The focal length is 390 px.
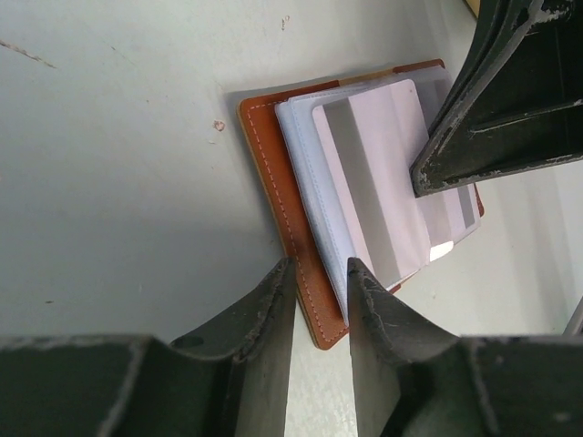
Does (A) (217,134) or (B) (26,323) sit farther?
(A) (217,134)

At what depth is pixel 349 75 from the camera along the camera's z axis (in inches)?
7.34

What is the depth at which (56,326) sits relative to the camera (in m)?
0.11

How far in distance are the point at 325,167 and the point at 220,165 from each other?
0.04 metres

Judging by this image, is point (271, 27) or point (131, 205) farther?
point (271, 27)

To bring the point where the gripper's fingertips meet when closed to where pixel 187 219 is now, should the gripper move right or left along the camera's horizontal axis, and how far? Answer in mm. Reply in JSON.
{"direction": "left", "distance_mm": 45}

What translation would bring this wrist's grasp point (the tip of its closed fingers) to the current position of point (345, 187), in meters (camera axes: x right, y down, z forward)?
(0.011, -0.031, 0.012)

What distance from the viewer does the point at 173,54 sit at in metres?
0.13

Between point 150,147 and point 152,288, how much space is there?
4.4cm

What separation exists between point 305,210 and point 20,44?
0.329 feet

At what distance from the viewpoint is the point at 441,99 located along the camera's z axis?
0.22 m

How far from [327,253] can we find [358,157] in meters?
0.04

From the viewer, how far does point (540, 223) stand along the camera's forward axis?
1.079 ft

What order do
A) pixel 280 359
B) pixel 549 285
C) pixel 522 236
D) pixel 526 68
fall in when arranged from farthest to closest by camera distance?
pixel 549 285, pixel 522 236, pixel 526 68, pixel 280 359

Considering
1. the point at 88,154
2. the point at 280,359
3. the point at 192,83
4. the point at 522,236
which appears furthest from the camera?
the point at 522,236

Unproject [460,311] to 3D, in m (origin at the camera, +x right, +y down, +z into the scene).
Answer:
(0.105, 0.058, 0.233)

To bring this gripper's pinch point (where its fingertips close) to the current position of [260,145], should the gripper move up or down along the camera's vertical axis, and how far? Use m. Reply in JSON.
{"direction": "up", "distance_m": 0.045}

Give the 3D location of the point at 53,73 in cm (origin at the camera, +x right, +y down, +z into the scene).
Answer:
(-6.5, -4.0, 11.2)

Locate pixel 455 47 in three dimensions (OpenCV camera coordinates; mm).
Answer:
(111, -116, 256)

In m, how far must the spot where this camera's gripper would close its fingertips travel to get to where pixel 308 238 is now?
0.01

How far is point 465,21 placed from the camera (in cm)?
26.8

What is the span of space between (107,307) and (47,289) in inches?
0.61

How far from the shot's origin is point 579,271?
392 millimetres

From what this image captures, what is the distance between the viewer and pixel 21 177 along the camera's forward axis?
0.348ft

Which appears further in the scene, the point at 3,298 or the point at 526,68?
the point at 526,68

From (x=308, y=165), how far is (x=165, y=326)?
0.07 metres

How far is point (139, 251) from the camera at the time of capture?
122 mm
